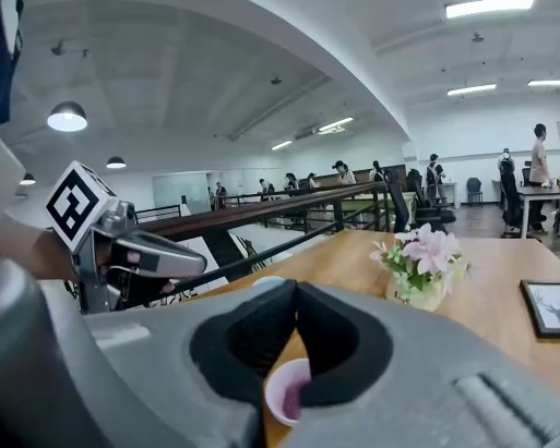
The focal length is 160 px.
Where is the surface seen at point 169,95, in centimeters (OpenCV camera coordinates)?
(-261.7, -281.6, 273.4)

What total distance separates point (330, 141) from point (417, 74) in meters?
3.521

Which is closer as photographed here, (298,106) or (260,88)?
(260,88)

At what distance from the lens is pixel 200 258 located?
0.190m

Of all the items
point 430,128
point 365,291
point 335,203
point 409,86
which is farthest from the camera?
point 430,128

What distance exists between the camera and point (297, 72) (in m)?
2.515

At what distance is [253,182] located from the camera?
552.9 cm

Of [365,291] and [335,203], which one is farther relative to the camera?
[335,203]

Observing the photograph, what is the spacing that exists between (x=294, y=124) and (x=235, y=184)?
293.6 centimetres

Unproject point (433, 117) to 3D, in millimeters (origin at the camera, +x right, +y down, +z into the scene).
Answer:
(4495, -2995, 2997)

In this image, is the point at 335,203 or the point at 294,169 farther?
the point at 294,169

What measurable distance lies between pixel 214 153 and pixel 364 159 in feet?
17.104

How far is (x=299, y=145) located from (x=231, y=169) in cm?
260.8

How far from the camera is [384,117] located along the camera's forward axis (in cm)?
223.2

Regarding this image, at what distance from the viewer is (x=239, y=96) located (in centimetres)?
325.1

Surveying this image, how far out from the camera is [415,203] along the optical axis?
1.978 meters

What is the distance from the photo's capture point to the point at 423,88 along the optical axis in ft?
8.255

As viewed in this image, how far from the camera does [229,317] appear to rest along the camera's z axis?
0.224 ft

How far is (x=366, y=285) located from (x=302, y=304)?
1.367 feet

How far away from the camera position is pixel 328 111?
13.752 ft

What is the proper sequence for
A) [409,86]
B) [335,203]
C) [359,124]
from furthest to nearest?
[359,124], [409,86], [335,203]

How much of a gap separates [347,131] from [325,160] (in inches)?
53.52

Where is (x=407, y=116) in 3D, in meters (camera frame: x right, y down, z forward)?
(3.943, -3.248, 3.549)
